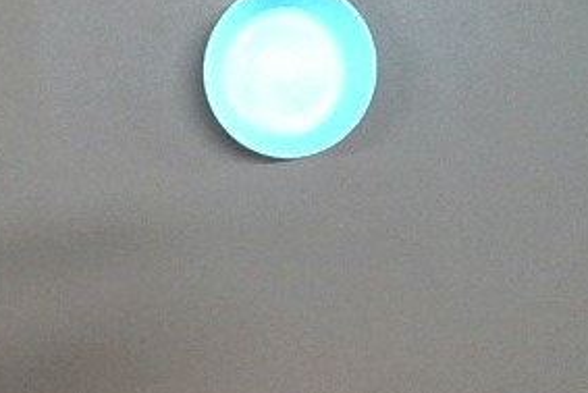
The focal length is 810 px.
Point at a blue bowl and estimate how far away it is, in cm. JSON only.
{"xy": [287, 61], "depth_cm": 59.5}
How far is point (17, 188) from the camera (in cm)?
62.1
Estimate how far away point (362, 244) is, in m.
0.622
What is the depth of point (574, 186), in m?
0.608
